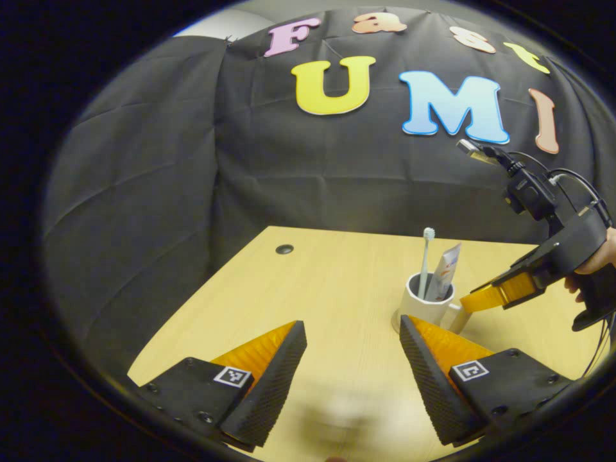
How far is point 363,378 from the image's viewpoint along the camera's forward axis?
0.789ft

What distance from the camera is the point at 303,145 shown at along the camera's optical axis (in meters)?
0.709

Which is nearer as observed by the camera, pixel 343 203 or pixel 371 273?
pixel 371 273

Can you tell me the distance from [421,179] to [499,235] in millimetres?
388

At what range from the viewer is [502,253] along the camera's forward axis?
445 mm

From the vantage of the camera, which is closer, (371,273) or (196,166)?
(371,273)

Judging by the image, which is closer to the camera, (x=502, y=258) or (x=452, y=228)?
(x=502, y=258)

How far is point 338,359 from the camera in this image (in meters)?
0.288

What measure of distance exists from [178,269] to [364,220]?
2.655 ft

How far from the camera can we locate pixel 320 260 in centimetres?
56.7

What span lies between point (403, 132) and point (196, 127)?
831 mm

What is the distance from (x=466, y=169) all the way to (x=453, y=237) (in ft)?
0.951

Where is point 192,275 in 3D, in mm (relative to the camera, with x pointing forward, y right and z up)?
(831, -548, -223)

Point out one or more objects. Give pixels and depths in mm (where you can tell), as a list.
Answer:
- toothpaste tube [448,267]
- round coaster [397,322]
- wooden desk [321,276]: 503 mm
- white cup [419,307]: 263 mm

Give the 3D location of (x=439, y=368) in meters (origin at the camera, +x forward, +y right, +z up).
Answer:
(0.058, 0.056, -0.072)

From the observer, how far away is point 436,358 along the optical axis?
0.222ft

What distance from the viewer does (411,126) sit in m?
0.550

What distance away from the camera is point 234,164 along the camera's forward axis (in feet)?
2.775
